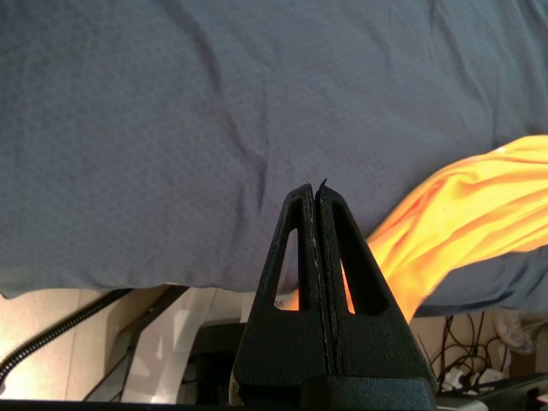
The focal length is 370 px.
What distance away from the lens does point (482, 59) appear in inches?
16.79

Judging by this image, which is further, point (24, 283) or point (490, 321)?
point (490, 321)

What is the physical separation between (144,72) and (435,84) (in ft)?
0.977

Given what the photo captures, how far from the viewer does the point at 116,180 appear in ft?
0.845

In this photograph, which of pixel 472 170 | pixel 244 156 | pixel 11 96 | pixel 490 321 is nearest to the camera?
pixel 11 96

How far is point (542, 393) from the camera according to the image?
21.37 inches

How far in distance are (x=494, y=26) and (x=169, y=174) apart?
0.421 m

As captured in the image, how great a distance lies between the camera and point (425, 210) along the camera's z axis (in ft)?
1.210

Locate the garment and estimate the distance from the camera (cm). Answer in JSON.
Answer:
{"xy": [515, 193], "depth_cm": 41.6}

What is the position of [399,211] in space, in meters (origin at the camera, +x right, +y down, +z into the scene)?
(0.128, 0.006, 0.374)

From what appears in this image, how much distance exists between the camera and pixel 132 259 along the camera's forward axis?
0.951 ft

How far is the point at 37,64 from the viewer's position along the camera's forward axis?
23.4cm

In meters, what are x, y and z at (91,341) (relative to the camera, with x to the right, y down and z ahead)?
(-0.374, 0.280, 0.758)

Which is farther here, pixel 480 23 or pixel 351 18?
pixel 480 23

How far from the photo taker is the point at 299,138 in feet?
1.035

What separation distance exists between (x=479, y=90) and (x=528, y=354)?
1.298 metres

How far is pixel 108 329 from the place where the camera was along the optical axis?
0.772m

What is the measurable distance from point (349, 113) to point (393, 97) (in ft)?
0.192
